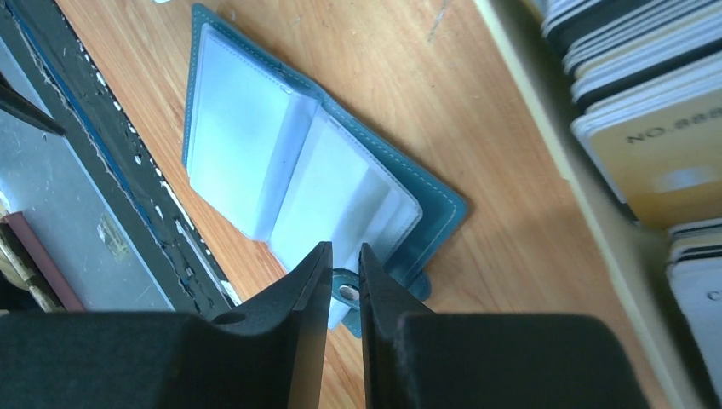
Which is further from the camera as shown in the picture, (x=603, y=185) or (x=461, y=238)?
(x=461, y=238)

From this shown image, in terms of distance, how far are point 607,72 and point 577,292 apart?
9.0 centimetres

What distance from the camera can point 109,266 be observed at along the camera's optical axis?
424mm

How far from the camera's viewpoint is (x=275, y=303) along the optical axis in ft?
0.276

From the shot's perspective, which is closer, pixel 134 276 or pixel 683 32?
pixel 683 32

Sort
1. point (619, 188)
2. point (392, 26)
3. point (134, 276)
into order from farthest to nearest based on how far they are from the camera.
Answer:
point (134, 276)
point (392, 26)
point (619, 188)

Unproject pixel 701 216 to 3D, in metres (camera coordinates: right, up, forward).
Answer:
(0.086, -0.004, 0.091)

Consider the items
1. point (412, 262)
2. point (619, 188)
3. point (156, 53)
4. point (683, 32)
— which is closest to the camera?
point (683, 32)

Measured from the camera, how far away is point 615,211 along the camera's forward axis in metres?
0.090

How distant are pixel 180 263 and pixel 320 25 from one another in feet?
0.804

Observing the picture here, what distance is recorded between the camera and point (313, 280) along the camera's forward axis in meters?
0.103

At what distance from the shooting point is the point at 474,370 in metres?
0.031

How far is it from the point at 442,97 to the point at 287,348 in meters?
0.099

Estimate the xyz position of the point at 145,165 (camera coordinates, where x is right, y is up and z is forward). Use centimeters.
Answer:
(-16.6, 2.9, 28.3)

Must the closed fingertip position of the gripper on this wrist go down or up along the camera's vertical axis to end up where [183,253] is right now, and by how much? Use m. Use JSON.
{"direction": "down", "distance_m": 0.023}

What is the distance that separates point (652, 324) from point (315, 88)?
5.39 inches

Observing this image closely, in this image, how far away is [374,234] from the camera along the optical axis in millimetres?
149

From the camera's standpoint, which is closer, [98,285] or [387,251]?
[387,251]

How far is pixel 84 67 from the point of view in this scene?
0.917 ft

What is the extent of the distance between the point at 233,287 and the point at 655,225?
0.837 ft

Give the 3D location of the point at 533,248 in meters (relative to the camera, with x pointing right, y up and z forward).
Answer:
(0.064, -0.017, 0.132)

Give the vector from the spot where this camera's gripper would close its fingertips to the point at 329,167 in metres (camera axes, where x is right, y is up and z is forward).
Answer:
(-0.006, 0.034, 0.008)

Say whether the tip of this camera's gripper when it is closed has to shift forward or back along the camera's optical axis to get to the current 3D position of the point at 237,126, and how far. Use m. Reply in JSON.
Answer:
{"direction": "forward", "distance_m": 0.025}

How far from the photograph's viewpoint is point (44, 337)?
0.106 ft

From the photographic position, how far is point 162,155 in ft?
0.856

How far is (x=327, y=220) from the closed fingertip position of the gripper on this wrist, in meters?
0.022

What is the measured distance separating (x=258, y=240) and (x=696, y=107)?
0.192 meters
